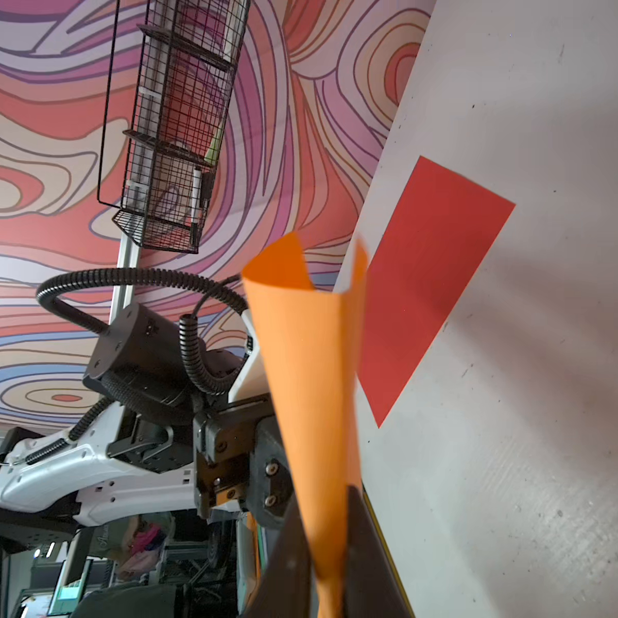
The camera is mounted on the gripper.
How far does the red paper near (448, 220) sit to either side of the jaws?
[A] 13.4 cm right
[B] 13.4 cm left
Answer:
[A]
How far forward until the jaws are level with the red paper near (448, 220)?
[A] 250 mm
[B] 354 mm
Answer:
[B]
